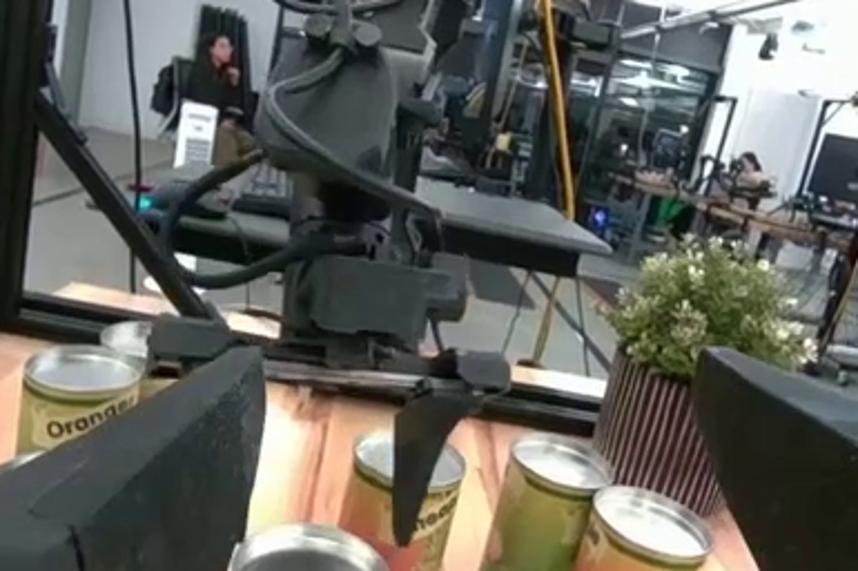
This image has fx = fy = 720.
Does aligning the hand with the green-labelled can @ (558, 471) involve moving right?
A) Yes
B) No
A
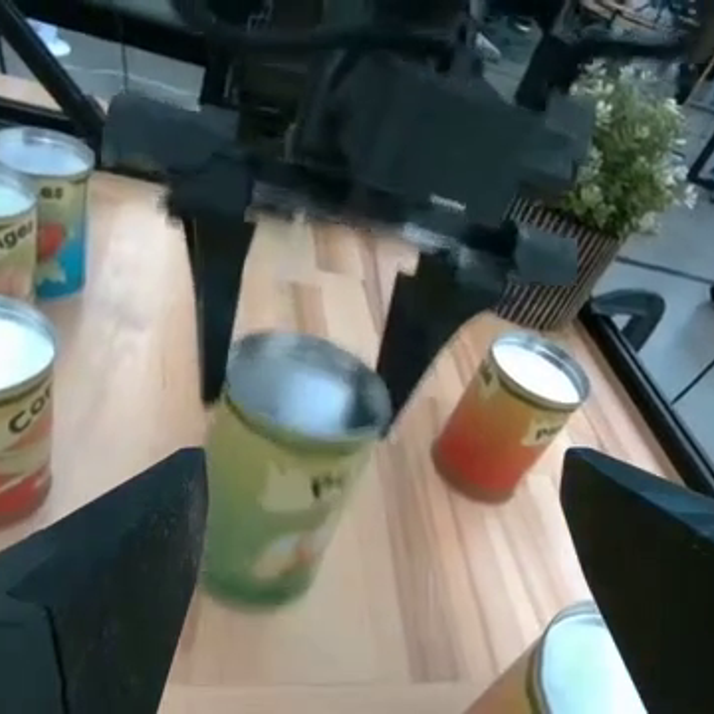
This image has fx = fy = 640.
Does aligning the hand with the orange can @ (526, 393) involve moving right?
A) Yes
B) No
A
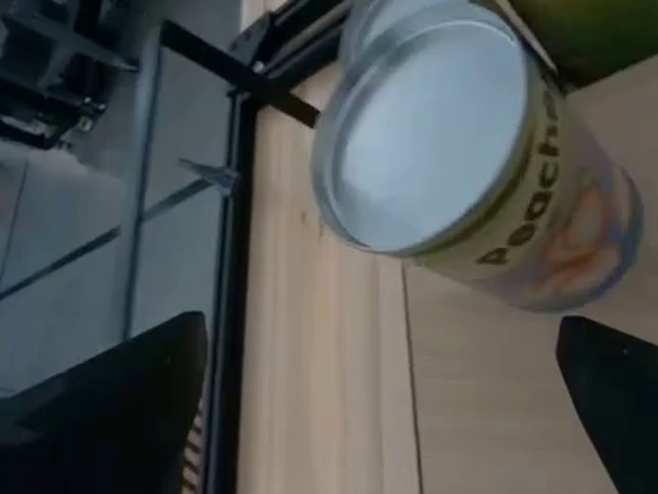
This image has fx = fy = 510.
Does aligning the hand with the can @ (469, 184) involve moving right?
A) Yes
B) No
A
